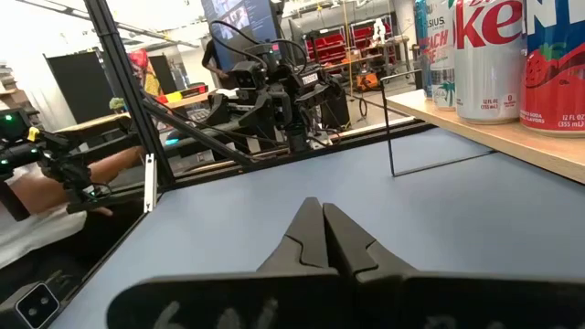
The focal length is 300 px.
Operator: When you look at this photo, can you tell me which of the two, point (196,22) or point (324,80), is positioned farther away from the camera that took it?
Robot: Point (196,22)
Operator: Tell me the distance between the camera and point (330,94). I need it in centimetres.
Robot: About 80.6 cm
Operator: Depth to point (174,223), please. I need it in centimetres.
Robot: About 59.6 cm
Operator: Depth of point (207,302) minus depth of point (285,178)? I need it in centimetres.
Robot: About -65.3 cm
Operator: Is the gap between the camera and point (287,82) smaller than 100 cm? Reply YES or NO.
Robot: YES
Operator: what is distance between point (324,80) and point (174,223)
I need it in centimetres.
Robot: About 53.3 cm
